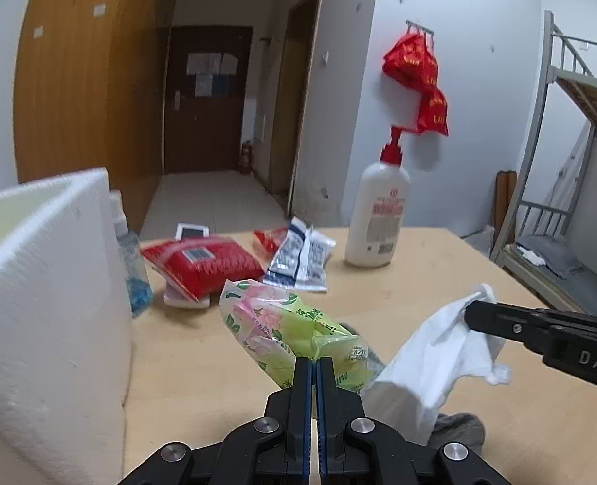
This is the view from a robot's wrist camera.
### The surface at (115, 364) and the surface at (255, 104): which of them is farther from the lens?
the surface at (255, 104)

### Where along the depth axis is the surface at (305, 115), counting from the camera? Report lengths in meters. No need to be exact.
2.13 metres

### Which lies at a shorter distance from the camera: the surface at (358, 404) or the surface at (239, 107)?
the surface at (358, 404)

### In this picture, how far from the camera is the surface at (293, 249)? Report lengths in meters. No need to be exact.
0.39 metres

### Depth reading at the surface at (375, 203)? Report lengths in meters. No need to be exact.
0.37 metres

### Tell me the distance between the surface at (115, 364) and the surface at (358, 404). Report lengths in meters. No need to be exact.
0.18 metres

